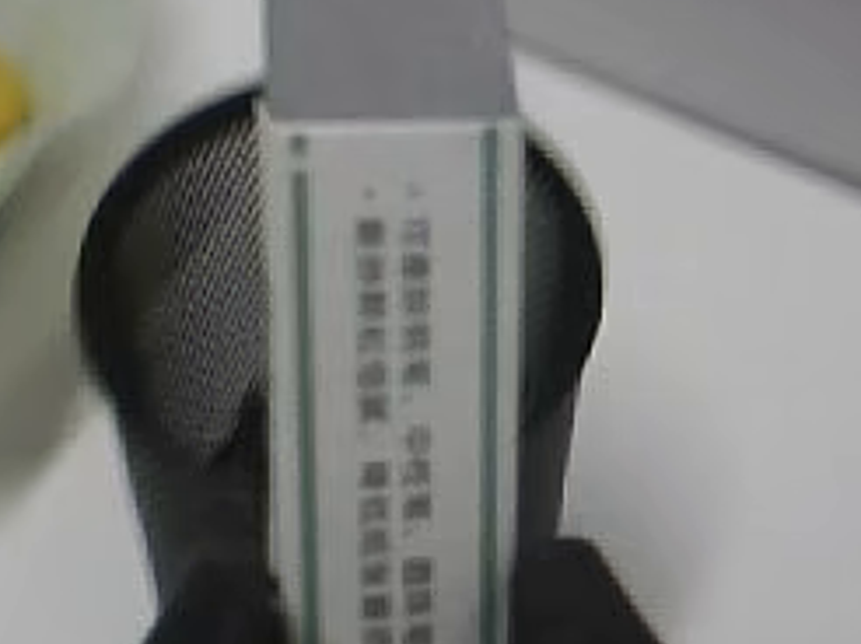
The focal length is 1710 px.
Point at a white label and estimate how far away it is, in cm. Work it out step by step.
Pixel: (386, 358)
Endpoints: (271, 451), (516, 451)
Apparent size = 516 − 271 = 245 px
True size ≈ 1.5 cm
Depth = focal length × true size / apparent size = 1710 × 1.5 / 245 = 10.5 cm
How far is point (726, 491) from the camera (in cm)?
34.0
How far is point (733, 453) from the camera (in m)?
0.346
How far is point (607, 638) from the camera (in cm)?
10.2
